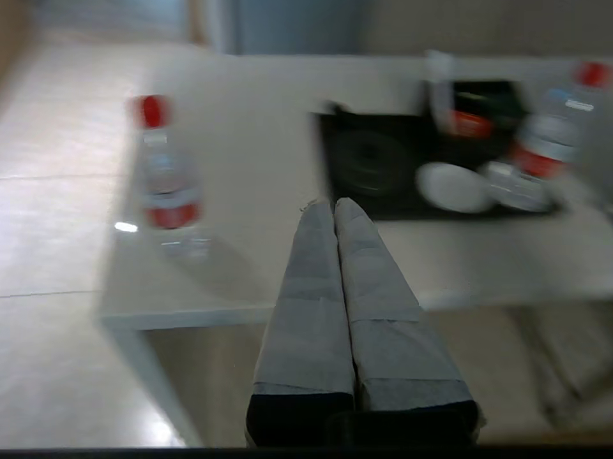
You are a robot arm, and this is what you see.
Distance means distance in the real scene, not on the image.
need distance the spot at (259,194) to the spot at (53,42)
approximately 2.97 meters
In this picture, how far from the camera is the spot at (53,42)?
approximately 2.76 meters
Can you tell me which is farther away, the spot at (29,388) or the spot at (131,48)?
the spot at (131,48)
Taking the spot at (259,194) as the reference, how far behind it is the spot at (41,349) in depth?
approximately 0.75 meters
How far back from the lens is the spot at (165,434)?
approximately 1.21 meters
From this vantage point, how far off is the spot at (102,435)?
approximately 1.21 meters
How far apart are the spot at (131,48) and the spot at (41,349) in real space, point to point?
approximately 2.16 meters
